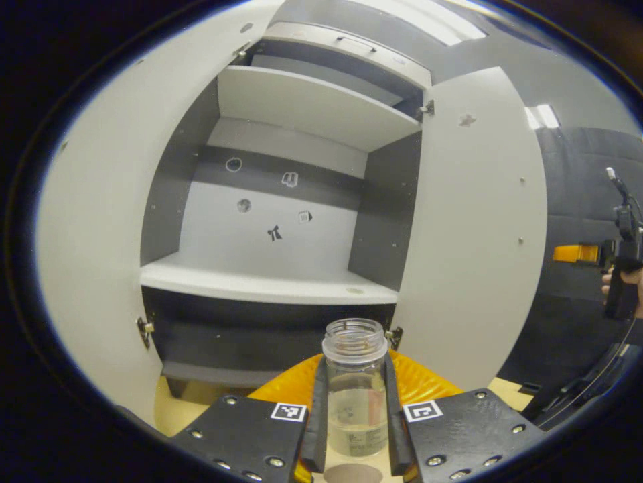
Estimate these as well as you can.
Query: Report the depth value at the point at x=475, y=326.
Result: 231 mm.
Query: Report the depth value at the point at x=262, y=102.
Result: 432 mm.
Query: Report the depth value at the point at x=354, y=262.
Result: 645 mm.
Query: Report the depth value at the point at x=370, y=229.
Result: 592 mm.
Query: Report the depth value at the point at x=272, y=310.
Result: 594 mm.
